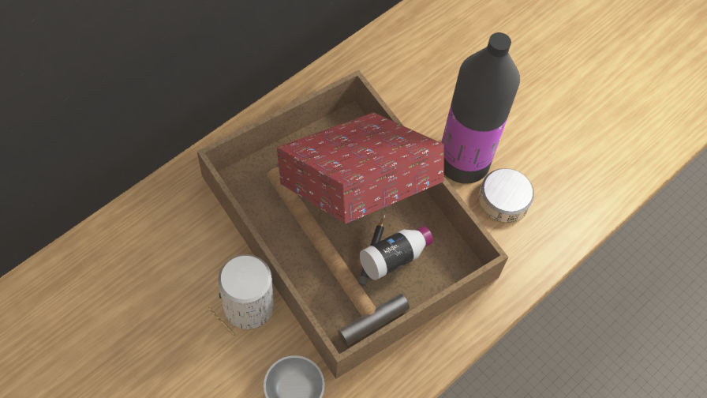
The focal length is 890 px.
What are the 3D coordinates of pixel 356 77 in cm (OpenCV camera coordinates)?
(0.5, -19.9, 146.2)

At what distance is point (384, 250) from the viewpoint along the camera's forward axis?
1301 mm

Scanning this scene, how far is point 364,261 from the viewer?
1.319 meters

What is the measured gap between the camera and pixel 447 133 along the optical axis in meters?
1.382

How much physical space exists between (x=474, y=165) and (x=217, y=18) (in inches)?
20.56

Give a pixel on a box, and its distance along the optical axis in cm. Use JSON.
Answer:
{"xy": [360, 166], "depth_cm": 124.2}

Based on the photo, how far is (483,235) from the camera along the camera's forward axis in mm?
1332

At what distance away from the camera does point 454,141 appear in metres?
1.371

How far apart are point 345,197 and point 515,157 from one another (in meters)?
0.401

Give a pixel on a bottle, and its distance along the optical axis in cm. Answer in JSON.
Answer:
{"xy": [394, 251], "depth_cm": 130.5}

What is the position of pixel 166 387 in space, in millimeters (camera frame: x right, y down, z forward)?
(-267, 268, 1270)

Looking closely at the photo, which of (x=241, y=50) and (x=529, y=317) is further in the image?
(x=529, y=317)

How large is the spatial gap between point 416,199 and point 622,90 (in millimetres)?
437

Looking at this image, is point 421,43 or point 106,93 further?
point 421,43

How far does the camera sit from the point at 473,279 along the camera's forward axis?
1299 mm

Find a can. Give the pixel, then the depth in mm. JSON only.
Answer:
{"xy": [506, 195], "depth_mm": 1409}

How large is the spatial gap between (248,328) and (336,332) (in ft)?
0.424

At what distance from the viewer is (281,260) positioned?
1370mm

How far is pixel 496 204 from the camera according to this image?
1.401 m
